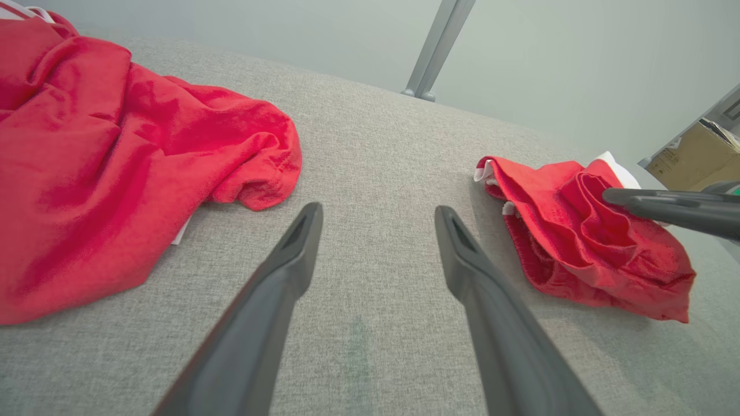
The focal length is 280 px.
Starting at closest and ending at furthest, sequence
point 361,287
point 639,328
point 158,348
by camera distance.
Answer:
point 158,348
point 361,287
point 639,328

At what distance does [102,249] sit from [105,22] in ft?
1.534

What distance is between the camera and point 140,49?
9.70 inches

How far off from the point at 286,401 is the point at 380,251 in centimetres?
9.5

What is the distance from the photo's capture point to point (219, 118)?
0.578 feet

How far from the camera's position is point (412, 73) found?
1.993 ft

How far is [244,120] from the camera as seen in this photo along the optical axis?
190mm

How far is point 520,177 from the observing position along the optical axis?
0.215 meters

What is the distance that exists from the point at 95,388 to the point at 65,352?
0.067ft

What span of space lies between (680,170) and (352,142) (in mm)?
1237

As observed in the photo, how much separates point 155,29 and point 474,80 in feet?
2.026

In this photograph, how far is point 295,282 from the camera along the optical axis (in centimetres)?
8.3

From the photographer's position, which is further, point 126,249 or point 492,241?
point 492,241

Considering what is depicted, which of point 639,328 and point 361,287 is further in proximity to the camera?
point 639,328

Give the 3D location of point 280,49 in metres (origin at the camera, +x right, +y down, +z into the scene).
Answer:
(-0.157, -0.265, 0.489)

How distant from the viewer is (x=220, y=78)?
25.3 centimetres

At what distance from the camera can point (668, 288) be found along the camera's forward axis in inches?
7.00

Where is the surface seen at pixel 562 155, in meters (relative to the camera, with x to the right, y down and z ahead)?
(0.266, -0.061, 0.382)

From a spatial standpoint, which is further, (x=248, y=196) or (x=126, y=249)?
(x=248, y=196)

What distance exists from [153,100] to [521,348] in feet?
0.740

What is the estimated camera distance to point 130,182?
0.461 ft

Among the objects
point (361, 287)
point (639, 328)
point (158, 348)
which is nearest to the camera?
point (158, 348)

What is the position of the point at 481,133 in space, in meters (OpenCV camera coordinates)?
(0.138, -0.082, 0.345)
